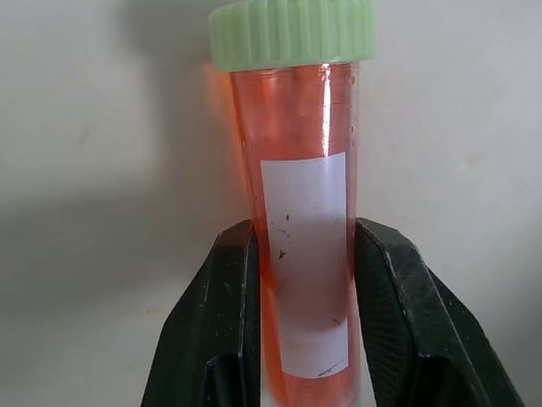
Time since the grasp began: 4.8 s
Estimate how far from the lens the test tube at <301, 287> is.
9.0 cm
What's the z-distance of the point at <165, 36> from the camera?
8.9 cm
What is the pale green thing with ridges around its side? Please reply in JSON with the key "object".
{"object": "cap"}
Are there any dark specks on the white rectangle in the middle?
Yes, a few.
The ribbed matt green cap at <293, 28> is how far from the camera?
7.0 cm
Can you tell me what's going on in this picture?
A clear reddish-orange tube with a pale green lid and a white label sits between two black gripper fingers, against a pale surface.
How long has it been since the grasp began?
4.8 s
